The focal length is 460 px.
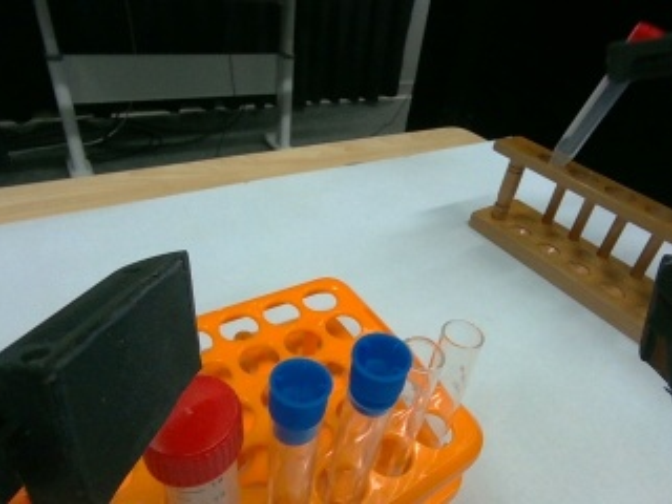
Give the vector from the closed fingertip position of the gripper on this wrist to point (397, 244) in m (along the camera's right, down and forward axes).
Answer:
(0.033, -0.014, 0.269)

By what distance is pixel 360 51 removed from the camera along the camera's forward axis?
2.366 metres

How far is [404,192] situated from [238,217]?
6.67 inches

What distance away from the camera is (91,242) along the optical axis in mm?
341

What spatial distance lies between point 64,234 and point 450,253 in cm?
29.5

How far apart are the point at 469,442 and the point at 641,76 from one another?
253 millimetres

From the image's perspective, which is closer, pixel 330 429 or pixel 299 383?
pixel 299 383

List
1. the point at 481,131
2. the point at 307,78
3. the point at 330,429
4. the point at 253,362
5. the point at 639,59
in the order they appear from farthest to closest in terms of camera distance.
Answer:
the point at 307,78, the point at 481,131, the point at 639,59, the point at 253,362, the point at 330,429

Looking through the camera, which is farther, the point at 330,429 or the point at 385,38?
the point at 385,38

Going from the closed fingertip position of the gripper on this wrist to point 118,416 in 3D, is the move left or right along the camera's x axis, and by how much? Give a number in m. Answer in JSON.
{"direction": "left", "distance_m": 0.050}

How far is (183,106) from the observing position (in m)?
2.124

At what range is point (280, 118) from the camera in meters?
1.838

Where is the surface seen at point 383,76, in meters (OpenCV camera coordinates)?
(0.267, -0.979, 2.532)

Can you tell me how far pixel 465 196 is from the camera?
0.467 meters

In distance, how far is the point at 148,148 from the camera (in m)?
1.833

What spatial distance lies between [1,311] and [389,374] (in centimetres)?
26.5

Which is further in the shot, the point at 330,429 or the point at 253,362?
the point at 253,362

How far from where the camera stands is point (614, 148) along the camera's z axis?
951 millimetres

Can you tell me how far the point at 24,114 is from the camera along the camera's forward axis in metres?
1.846

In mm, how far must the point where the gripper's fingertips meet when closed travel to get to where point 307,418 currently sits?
43

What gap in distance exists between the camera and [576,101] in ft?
3.367

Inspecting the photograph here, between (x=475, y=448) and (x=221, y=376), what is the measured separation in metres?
0.112

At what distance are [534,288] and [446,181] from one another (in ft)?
0.587

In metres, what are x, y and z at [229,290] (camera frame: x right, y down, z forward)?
(-0.071, 0.026, 0.315)

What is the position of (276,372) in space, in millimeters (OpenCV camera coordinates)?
(-15, 31, 119)

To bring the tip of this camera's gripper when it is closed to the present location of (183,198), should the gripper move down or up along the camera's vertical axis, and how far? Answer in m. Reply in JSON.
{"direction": "up", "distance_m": 0.054}

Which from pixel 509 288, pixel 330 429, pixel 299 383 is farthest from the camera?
pixel 509 288
